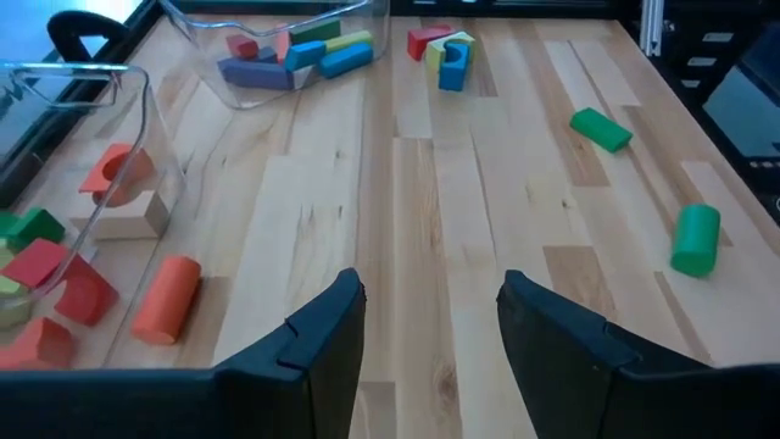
[request] Tell me the along-axis distance from the gripper's tips to the cylinder near column 161, row 317. I need it in centimeters. No need to be exact. Don't use digits.
[reply] Fourteen centimetres.
[request] What is the forward (approach-axis) distance from the jaw tips to the green rectangular block near column 591, row 123? I need it in centimeters. No need to be exact. Don't use digits.
[reply] Thirty-five centimetres.
[request] Determine whether the green rectangular block near column 591, row 123 is positioned to the right of the gripper in the frame. Reply YES or NO.
[reply] YES.
[request] do i go right to grab the cylinder near column 161, row 317? Reply YES or NO.
[reply] NO.
[request] I'm the arm. In my wrist camera, how far is the green rectangular block near column 591, row 123 above or below where I'm pointing? I need it in centimeters. No need to be exact. Don't use digits.
[reply] Up: one centimetre.
